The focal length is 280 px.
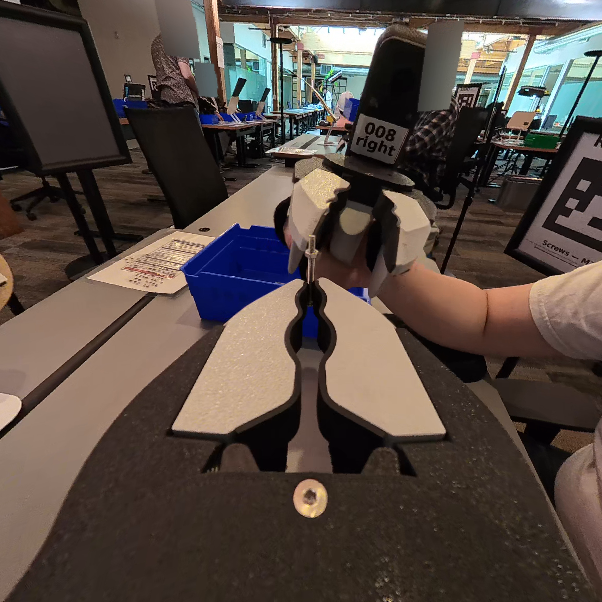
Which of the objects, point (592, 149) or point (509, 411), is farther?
point (592, 149)

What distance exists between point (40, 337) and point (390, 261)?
543 millimetres

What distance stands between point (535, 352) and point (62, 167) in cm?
105.3

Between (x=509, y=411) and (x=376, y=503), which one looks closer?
(x=376, y=503)

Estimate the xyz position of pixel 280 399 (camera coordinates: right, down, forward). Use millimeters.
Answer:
(-5, 25, 72)

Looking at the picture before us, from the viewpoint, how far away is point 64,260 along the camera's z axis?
2147mm

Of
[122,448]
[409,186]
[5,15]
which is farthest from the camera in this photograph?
[5,15]

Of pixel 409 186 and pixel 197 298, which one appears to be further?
pixel 197 298

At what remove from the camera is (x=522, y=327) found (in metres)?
0.357

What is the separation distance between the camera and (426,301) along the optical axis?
375mm

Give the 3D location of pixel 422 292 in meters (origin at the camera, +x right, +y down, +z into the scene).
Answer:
(0.165, -0.012, 0.371)

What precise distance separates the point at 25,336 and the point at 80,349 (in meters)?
0.096

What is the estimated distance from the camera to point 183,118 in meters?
1.261

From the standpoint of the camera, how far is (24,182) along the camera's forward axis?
3665 mm

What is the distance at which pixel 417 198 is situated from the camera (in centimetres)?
19.1

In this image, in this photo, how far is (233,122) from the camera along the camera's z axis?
4162 millimetres

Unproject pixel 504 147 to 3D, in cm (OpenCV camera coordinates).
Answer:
(252.0, -188.2, 334.0)

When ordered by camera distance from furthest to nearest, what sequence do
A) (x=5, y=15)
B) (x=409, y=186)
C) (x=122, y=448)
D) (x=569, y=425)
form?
(x=5, y=15) > (x=569, y=425) > (x=409, y=186) > (x=122, y=448)

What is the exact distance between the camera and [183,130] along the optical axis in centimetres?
125.1

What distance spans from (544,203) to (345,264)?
68.7 centimetres

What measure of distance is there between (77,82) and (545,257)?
121.0 centimetres

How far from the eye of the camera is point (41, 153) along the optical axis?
693mm

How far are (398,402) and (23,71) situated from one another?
979 mm
